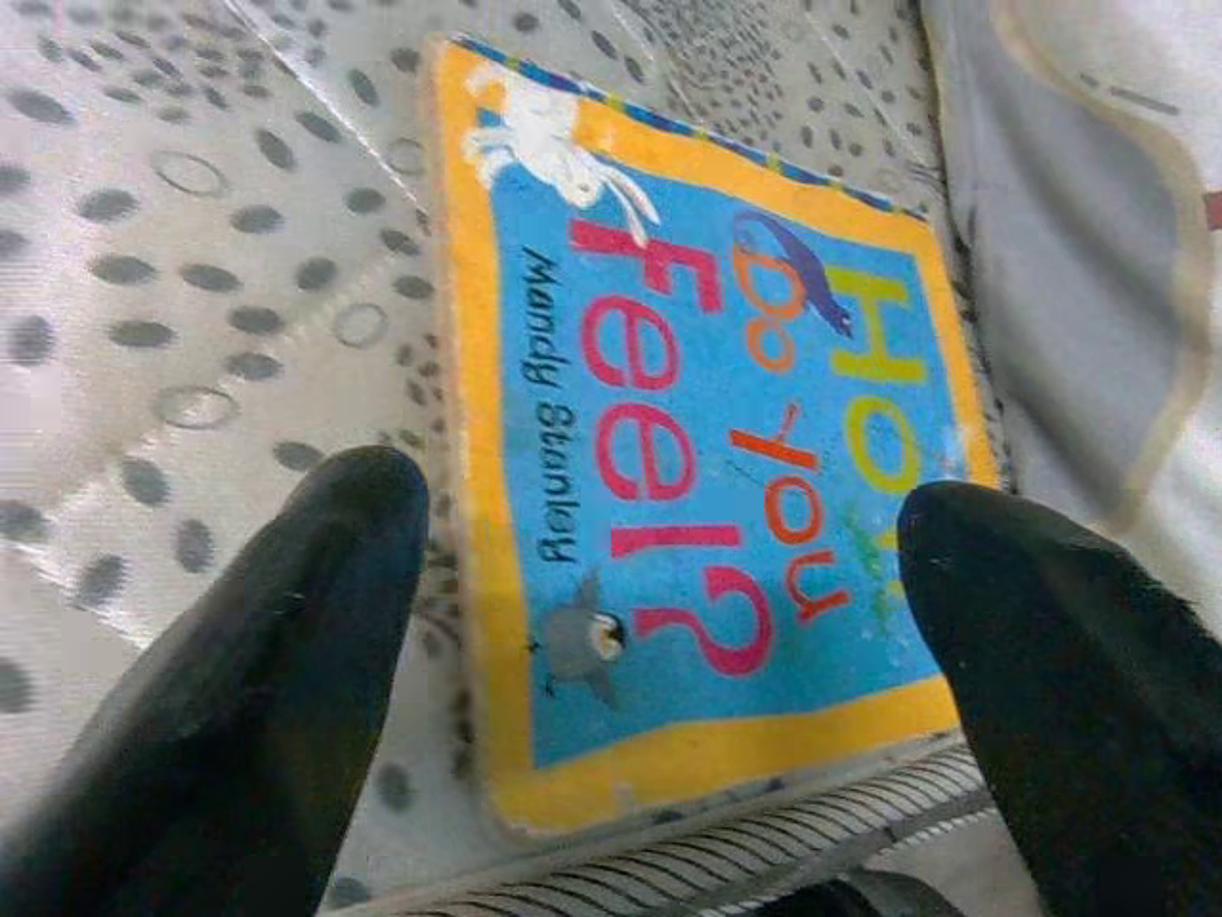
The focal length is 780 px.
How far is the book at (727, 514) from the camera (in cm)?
19.4
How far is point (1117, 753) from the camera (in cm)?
6.3
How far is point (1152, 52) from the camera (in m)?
0.243
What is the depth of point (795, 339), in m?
0.204
